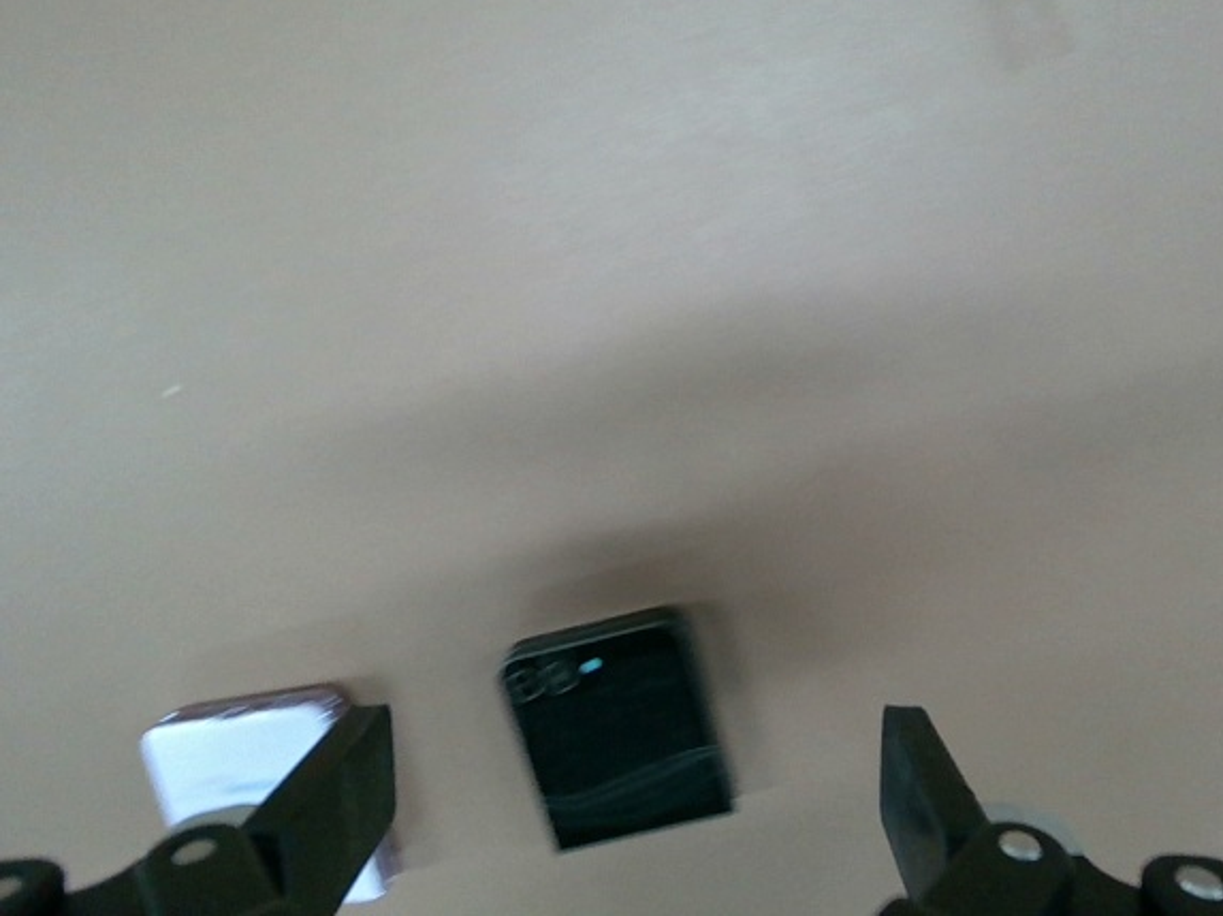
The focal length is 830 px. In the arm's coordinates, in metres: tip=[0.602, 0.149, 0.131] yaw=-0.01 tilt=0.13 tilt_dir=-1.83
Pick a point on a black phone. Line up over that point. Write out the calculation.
Black phone: pixel (620, 729)
Spot straight below the gripper: (673, 502)
Offset right in the image ≈ -0.020 m
Offset up in the image ≈ -0.082 m
Image right, in the arm's axes = (cos(yaw), sin(yaw)) = (cos(-0.01), sin(-0.01)) = (1.000, -0.010)
Image up, in the arm's axes = (-sin(yaw), cos(yaw)) = (0.010, 1.000)
Move = offset right × image right + offset up × image up = -0.020 × (1.000, -0.010) + (-0.082) × (0.010, 1.000) = (-0.021, -0.082) m
Target = tip + move = (0.602, 0.149) + (-0.021, -0.082) = (0.581, 0.067) m
Distance to move = √((-0.021)² + (-0.082)²) = 0.085 m
Lined up already (within 0.02 m)? 0.085 ≥ 0.02, so no
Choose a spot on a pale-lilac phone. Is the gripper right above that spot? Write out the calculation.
Pale-lilac phone: pixel (237, 765)
Spot straight below the gripper: (673, 502)
Offset right in the image ≈ -0.163 m
Offset up in the image ≈ -0.096 m
Image right, in the arm's axes = (cos(yaw), sin(yaw)) = (cos(-0.01), sin(-0.01)) = (1.000, -0.010)
Image up, in the arm's axes = (-sin(yaw), cos(yaw)) = (0.010, 1.000)
Move = offset right × image right + offset up × image up = -0.163 × (1.000, -0.010) + (-0.096) × (0.010, 1.000) = (-0.164, -0.094) m
Target = tip + move = (0.602, 0.149) + (-0.164, -0.094) = (0.438, 0.055) m
Distance to move = √((-0.164)² + (-0.094)²) = 0.189 m
Lined up (within 0.02 m)? 0.189 ≥ 0.02, so no
